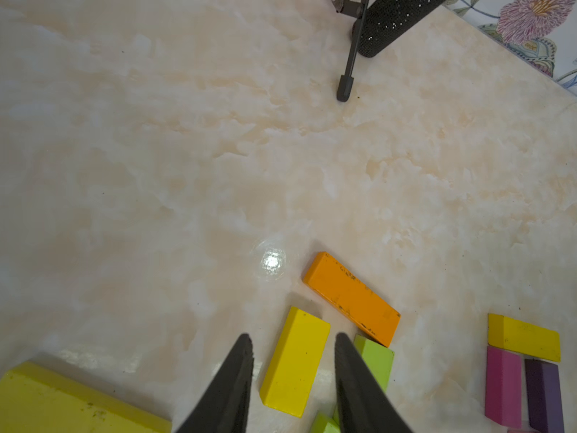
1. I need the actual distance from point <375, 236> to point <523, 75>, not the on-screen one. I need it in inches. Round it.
Going straight from point <375, 236> to point <523, 75> covers 15 inches.
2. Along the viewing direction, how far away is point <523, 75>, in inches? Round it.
The photo places point <523, 75> at a depth of 14 inches.
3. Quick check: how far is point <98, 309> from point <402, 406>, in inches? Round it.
A string stretched from point <98, 309> to point <402, 406> would measure 9 inches.
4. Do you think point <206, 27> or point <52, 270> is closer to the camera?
Weighing point <206, 27> against point <52, 270> for camera distance, the nearer is point <52, 270>.
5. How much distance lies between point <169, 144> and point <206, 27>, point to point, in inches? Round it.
As the crow flies, point <169, 144> to point <206, 27> is 4 inches.
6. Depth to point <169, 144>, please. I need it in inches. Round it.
Point <169, 144> appears at a camera distance of 7 inches.
